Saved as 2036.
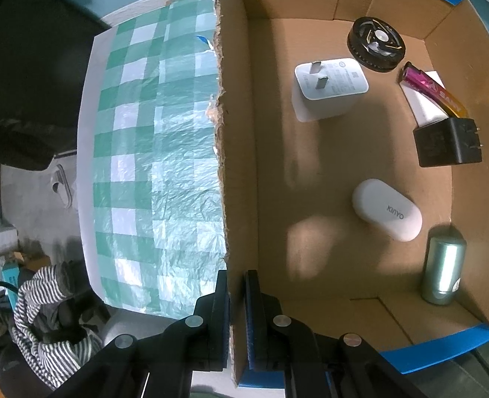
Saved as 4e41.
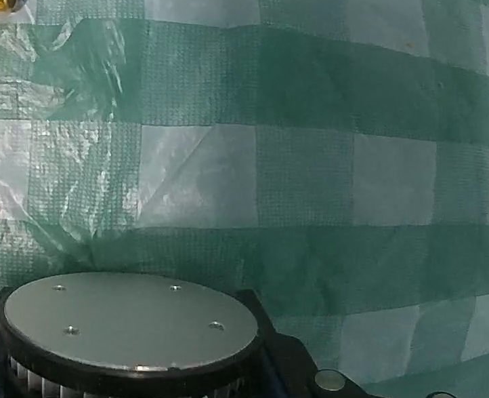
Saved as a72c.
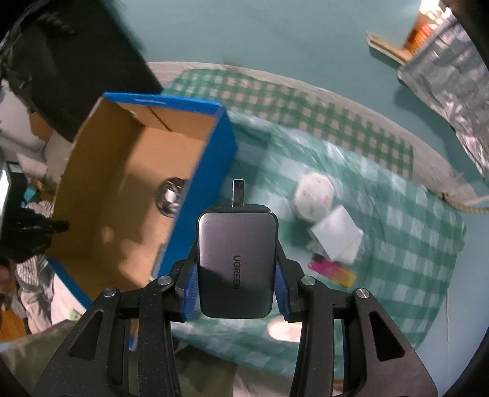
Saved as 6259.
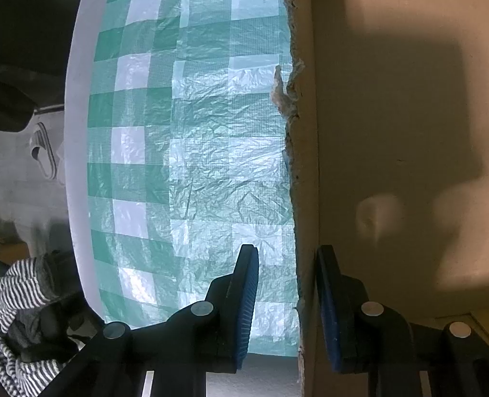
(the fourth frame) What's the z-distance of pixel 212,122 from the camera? Maybe 202 mm.
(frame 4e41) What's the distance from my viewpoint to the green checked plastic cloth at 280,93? The camera is 131 mm from the green checked plastic cloth at 280,93.
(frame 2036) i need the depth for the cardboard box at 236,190 Its depth is about 113 mm.
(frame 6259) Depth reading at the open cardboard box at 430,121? Its depth is about 162 mm.
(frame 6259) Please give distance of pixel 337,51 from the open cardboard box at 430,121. About 78 mm.
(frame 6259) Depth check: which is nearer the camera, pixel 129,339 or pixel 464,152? Should be pixel 129,339.
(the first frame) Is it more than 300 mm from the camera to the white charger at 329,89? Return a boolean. False
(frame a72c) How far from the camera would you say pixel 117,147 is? Approximately 302 mm.
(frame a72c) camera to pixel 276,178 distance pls Depth: 272 mm.
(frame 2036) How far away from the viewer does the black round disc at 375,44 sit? 151 mm, roughly.
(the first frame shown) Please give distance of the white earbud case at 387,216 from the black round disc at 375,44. 160 mm
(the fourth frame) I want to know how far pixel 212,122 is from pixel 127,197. Roughly 95 mm in a straight line.
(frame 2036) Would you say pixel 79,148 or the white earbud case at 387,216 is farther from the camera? Pixel 79,148 is the more distant one.
